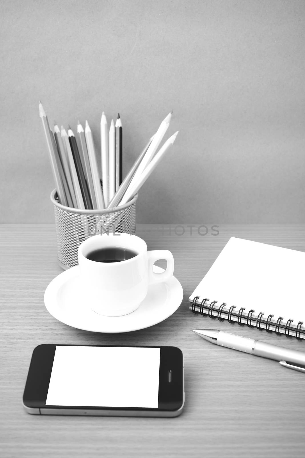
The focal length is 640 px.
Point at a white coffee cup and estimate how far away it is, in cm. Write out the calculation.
Location: (119, 275)
Opposite edges: (83, 287), (171, 255)
Apparent size = √((171 - 83)² + (287 - 255)²) = 94 px
Real size ≈ 8.2 cm
Depth = focal length · real size / apparent size = 640 · 8.2 / 94 = 55.8 cm
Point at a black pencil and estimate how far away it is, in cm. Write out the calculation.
Location: (79, 171)
Opposite edges: (69, 126), (89, 209)
Apparent size = √((89 - 69)² + (209 - 126)²) = 85 px
Real size ≈ 8.9 cm
Depth = focal length · real size / apparent size = 640 · 8.9 / 85 = 67.0 cm
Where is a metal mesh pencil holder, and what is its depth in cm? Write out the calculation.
Location: (87, 226)
Opposite edges: (57, 237), (134, 210)
Apparent size = √((134 - 57)² + (237 - 210)²) = 82 px
Real size ≈ 8.3 cm
Depth = focal length · real size / apparent size = 640 · 8.3 / 82 = 64.8 cm
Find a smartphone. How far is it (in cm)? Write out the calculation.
Location: (105, 381)
Opposite edges: (27, 381), (183, 381)
Apparent size = 183 - 27 = 156 px
Real size ≈ 12.4 cm
Depth = focal length · real size / apparent size = 640 · 12.4 / 156 = 50.9 cm
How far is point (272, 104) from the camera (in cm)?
71.8
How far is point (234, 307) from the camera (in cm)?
58.4
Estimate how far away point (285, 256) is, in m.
0.656
